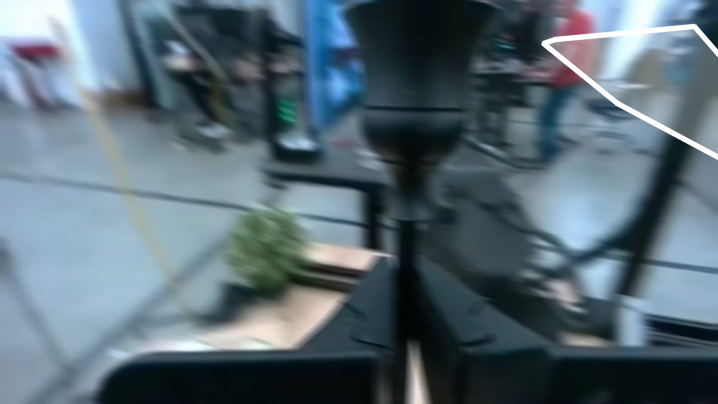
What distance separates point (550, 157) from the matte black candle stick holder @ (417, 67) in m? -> 3.99m
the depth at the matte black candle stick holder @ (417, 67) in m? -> 0.08m
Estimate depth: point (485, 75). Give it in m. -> 3.52m
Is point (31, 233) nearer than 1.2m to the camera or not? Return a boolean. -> false
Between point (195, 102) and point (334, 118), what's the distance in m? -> 4.17m
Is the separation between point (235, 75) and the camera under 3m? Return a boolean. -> false
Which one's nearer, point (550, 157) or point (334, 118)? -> point (334, 118)
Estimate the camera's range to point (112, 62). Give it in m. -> 4.73m
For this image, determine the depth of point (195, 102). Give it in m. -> 4.58m
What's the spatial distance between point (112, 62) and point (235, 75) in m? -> 1.81m
